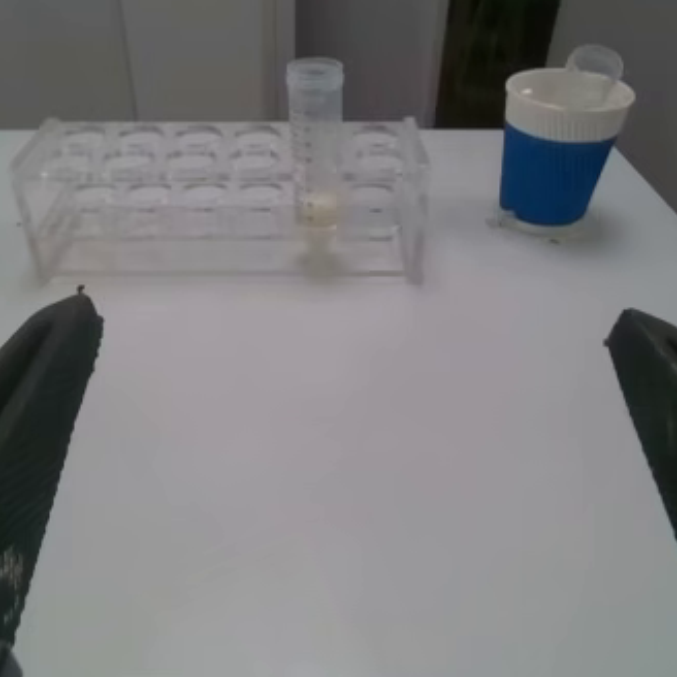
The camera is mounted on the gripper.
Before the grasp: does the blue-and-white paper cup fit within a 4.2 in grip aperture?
Yes

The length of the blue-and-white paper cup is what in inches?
4.0

